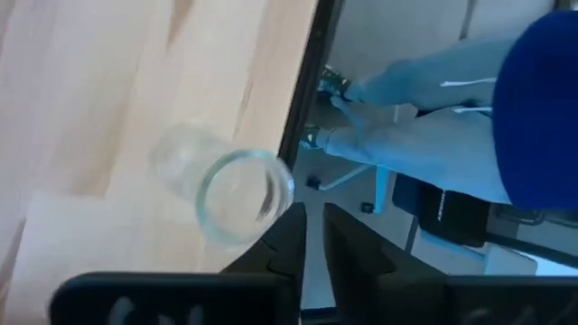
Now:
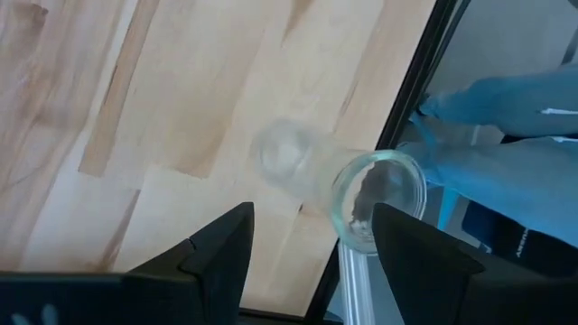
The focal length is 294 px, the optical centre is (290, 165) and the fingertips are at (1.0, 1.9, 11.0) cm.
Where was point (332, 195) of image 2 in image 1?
[196, 196]
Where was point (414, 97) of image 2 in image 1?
[312, 91]
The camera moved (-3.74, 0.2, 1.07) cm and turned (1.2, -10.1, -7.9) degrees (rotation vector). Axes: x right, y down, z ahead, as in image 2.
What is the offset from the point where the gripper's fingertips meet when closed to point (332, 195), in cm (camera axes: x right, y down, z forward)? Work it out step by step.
In image 1: (196, 196)
Lens distortion: small
With the camera's turn undone = (196, 196) rotated by (-1.2, 10.1, 7.9) degrees = (247, 192)
Disparity in x = 247 − 332 = -85 px
Pixels from centre = 247 − 290 = -43 px
Depth = (focal length × move right − pixels from centre × move ahead) ÷ disparity = (294 × (-3.74) − (-43) × 1.07) ÷ (-85) = (-1099.56 − (-46.01)) ÷ (-85) = -1053.55 ÷ (-85) = 12.4 cm
Right of the camera = (x − centre x) × depth ÷ focal length = (332 − 290) × 12.4 ÷ 294 = 1.8 cm
Down from the camera = (y − centre y) × depth ÷ focal length = (195 − 165) × 12.4 ÷ 294 = 1.3 cm
From the fingertips = (right, down, depth) − fingertips = (1.8, 1.3, 12.4) − (1.0, 1.9, 11.0) = (0.8, -0.6, 1.4) cm
If I closed now, would that point be between the fingertips? no
